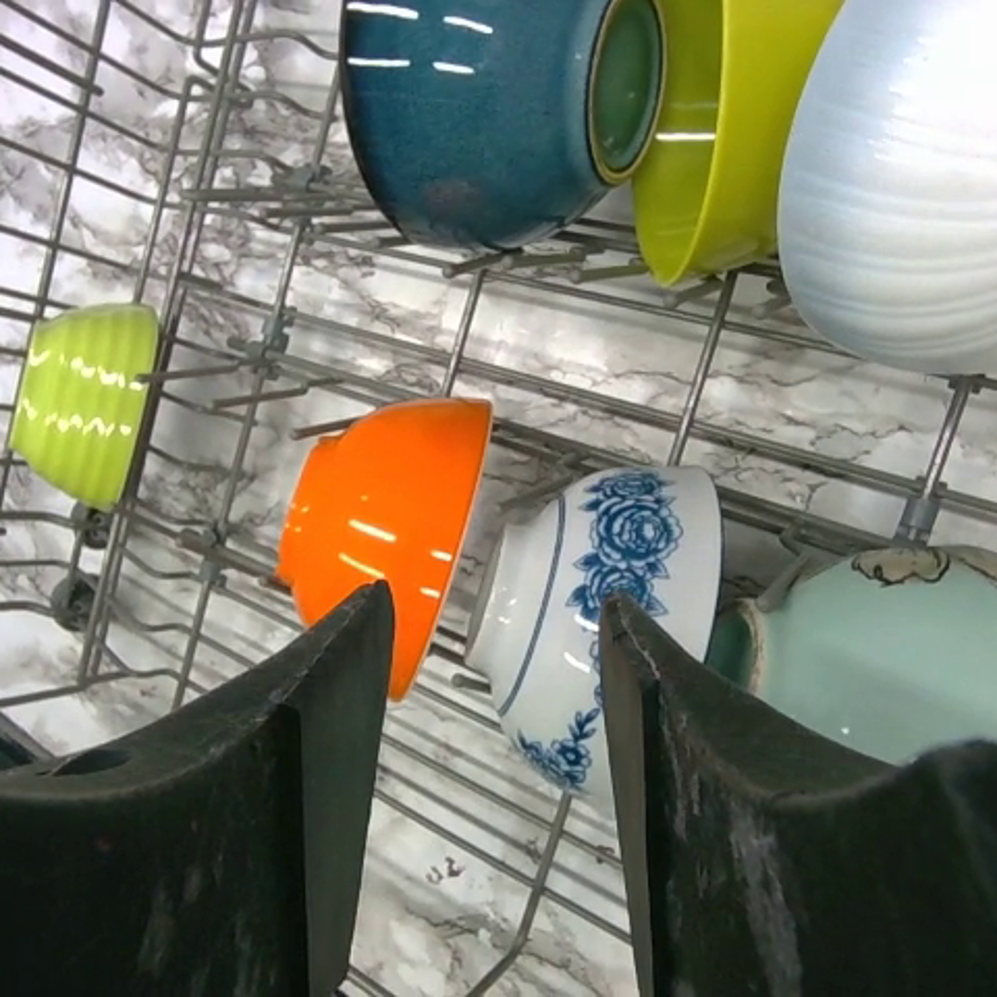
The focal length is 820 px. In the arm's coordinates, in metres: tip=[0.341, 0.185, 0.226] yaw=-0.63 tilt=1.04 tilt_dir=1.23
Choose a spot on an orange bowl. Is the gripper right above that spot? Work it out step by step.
Orange bowl: pixel (385, 489)
Spot straight below the gripper: (733, 595)
Error right in the picture: about -0.082 m
Error up in the picture: about 0.037 m
Picture right, in the arm's axes = (cos(yaw), sin(yaw)) = (cos(-0.63), sin(-0.63)) = (0.808, -0.589)
Picture up, in the arm's axes = (-sin(yaw), cos(yaw)) = (0.589, 0.808)
Move = error right * picture right + error up * picture up = -0.082 * (0.808, -0.589) + 0.037 * (0.589, 0.808) = (-0.044, 0.078) m
Target = tip + move = (0.341, 0.185) + (-0.044, 0.078) = (0.297, 0.263) m
Length of the move = sqrt((-0.044)^2 + 0.078^2) = 0.090 m
Lined up (within 0.02 m)? 0.090 >= 0.02, so no
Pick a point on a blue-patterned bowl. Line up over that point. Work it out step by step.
Blue-patterned bowl: pixel (634, 530)
Spot straight below the gripper: (733, 595)
Error right in the picture: about -0.002 m
Error up in the picture: about 0.020 m
Picture right, in the arm's axes = (cos(yaw), sin(yaw)) = (cos(-0.63), sin(-0.63)) = (0.808, -0.589)
Picture up, in the arm's axes = (-sin(yaw), cos(yaw)) = (0.589, 0.808)
Move = error right * picture right + error up * picture up = -0.002 * (0.808, -0.589) + 0.020 * (0.589, 0.808) = (0.010, 0.017) m
Target = tip + move = (0.341, 0.185) + (0.010, 0.017) = (0.351, 0.202) m
Length of the move = sqrt(0.010^2 + 0.017^2) = 0.01972 m
Lined up to begin with (within 0.02 m)? 0.01972 < 0.02, so yes
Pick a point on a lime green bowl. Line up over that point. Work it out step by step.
Lime green bowl: pixel (82, 393)
Spot straight below the gripper: (733, 595)
Error right in the picture: about -0.260 m
Error up in the picture: about 0.093 m
Picture right, in the arm's axes = (cos(yaw), sin(yaw)) = (cos(-0.63), sin(-0.63)) = (0.808, -0.589)
Picture up, in the arm's axes = (-sin(yaw), cos(yaw)) = (0.589, 0.808)
Move = error right * picture right + error up * picture up = -0.260 * (0.808, -0.589) + 0.093 * (0.589, 0.808) = (-0.155, 0.228) m
Target = tip + move = (0.341, 0.185) + (-0.155, 0.228) = (0.186, 0.413) m
Length of the move = sqrt((-0.155)^2 + 0.228^2) = 0.276 m
Lined up to begin with (within 0.02 m)? 0.276 >= 0.02, so no
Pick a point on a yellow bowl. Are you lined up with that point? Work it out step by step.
Yellow bowl: pixel (740, 57)
Spot straight below the gripper: (733, 595)
Error right in the picture: about 0.038 m
Error up in the picture: about 0.137 m
Picture right, in the arm's axes = (cos(yaw), sin(yaw)) = (cos(-0.63), sin(-0.63)) = (0.808, -0.589)
Picture up, in the arm's axes = (-sin(yaw), cos(yaw)) = (0.589, 0.808)
Move = error right * picture right + error up * picture up = 0.038 * (0.808, -0.589) + 0.137 * (0.589, 0.808) = (0.111, 0.088) m
Target = tip + move = (0.341, 0.185) + (0.111, 0.088) = (0.452, 0.273) m
Length of the move = sqrt(0.111^2 + 0.088^2) = 0.142 m
Lined up (within 0.02 m)? 0.142 >= 0.02, so no
